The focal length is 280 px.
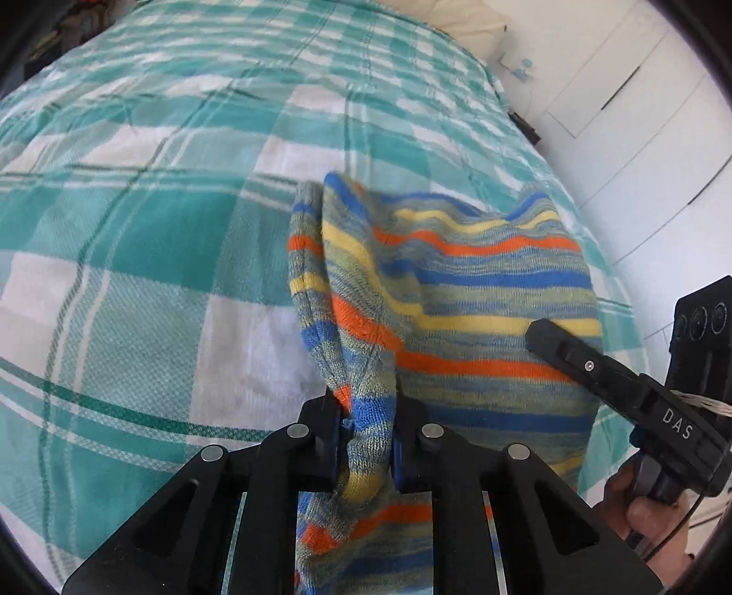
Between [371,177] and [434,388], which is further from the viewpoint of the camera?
[371,177]

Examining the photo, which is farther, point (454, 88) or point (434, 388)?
point (454, 88)

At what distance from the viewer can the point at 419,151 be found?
315mm

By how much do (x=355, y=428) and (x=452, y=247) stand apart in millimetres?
136

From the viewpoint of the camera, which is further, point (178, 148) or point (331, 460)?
point (178, 148)

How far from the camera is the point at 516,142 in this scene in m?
0.648

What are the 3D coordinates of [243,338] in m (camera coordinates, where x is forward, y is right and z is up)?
(0.142, -0.064, -0.019)

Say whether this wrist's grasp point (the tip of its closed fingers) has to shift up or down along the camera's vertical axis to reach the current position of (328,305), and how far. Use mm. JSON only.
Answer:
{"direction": "up", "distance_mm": 34}

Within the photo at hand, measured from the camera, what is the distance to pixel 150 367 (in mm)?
112

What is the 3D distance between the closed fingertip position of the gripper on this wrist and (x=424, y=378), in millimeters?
34

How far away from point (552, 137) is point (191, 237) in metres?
1.995

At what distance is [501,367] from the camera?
0.138 metres

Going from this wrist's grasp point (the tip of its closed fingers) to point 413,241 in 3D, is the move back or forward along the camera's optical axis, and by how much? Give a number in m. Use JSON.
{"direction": "forward", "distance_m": 0.046}

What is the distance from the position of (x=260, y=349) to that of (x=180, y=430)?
63 mm

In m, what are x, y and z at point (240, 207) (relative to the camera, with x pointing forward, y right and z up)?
(0.173, -0.084, 0.065)

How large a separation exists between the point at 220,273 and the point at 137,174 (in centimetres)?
12.5

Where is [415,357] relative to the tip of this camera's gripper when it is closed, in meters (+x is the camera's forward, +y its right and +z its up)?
(0.014, 0.028, 0.006)

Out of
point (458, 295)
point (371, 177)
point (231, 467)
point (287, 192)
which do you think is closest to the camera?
point (231, 467)

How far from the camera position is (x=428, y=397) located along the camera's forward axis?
0.137 meters

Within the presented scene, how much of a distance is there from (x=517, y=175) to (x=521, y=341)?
48.7cm

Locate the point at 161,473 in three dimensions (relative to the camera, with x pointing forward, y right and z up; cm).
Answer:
(9.2, -9.7, -8.3)

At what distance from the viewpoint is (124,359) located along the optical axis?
0.107 meters

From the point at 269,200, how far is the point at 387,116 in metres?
0.281

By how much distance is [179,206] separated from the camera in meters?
0.154

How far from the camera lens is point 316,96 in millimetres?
307

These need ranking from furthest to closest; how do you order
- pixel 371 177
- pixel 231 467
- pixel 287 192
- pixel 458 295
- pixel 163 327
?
pixel 371 177, pixel 287 192, pixel 458 295, pixel 163 327, pixel 231 467

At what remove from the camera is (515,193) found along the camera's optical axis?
0.397 metres
